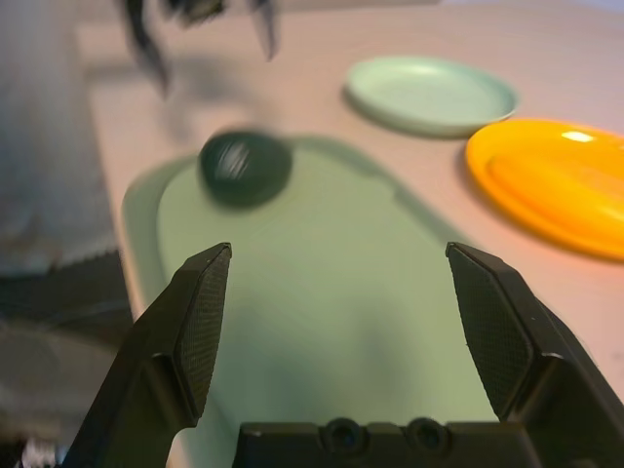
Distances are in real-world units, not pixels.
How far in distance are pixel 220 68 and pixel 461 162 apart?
320mm

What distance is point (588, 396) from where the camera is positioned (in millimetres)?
70

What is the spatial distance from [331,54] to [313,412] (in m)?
0.500

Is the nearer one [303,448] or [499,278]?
[303,448]

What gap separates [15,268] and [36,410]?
40.06 inches

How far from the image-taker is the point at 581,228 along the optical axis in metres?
0.269

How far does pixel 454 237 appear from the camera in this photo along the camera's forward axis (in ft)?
0.881

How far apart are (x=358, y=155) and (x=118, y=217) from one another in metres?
0.202

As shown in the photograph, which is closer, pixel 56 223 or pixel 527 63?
pixel 527 63

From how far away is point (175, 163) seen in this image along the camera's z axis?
0.323 meters

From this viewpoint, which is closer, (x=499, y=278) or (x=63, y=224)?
(x=499, y=278)

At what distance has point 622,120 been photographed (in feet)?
1.342

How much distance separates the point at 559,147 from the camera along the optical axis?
13.85 inches

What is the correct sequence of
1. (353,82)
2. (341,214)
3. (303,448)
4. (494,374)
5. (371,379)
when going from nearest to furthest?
(303,448) → (494,374) → (371,379) → (341,214) → (353,82)

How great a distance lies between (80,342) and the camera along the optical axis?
1.283 ft

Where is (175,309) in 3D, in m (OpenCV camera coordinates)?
(-0.031, 0.018, 0.090)

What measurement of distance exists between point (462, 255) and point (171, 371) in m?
0.088

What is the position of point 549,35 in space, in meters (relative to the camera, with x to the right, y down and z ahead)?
(0.400, -0.327, 0.627)

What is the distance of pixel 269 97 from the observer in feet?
1.399

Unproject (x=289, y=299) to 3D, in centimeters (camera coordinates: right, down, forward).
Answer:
(-1.0, 3.9, 22.8)

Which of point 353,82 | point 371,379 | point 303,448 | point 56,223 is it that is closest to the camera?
point 303,448

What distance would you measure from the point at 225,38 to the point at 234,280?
0.477m

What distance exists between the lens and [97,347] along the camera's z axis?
39.6 centimetres
